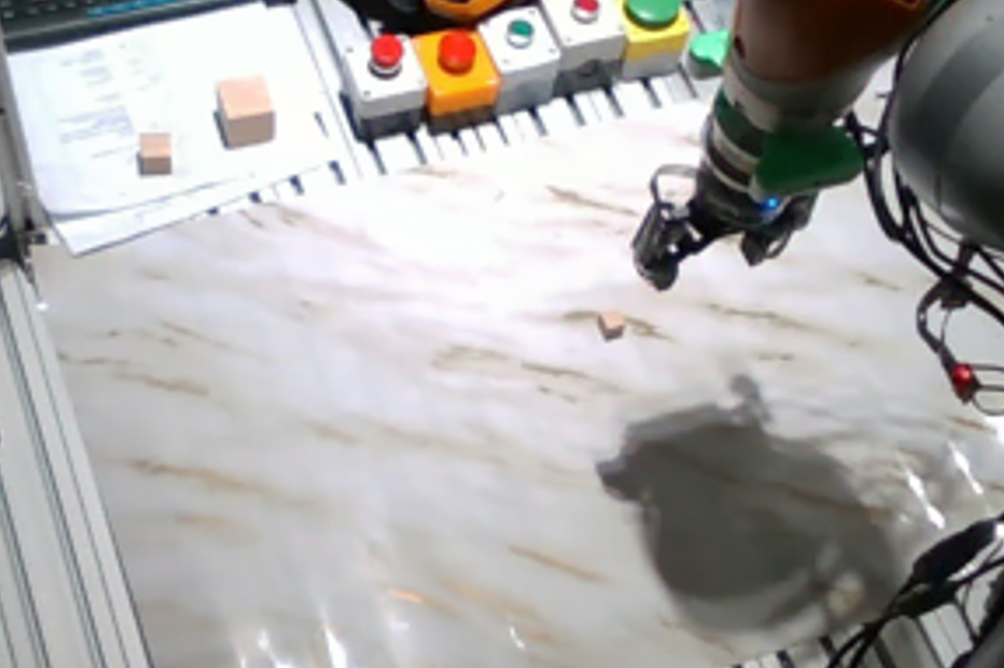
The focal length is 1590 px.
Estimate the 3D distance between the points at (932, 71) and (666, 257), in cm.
42.2
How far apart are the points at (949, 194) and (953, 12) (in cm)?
10.2
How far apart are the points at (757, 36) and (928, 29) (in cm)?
16.9
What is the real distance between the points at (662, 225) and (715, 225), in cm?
4.8
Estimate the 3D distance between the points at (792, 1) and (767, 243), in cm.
35.3
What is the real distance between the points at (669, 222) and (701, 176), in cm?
4.2
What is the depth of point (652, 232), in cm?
125.2
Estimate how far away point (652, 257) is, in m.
1.265
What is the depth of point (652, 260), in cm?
127.0
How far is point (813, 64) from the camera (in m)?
1.030
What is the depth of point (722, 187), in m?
1.198
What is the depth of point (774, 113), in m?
1.092
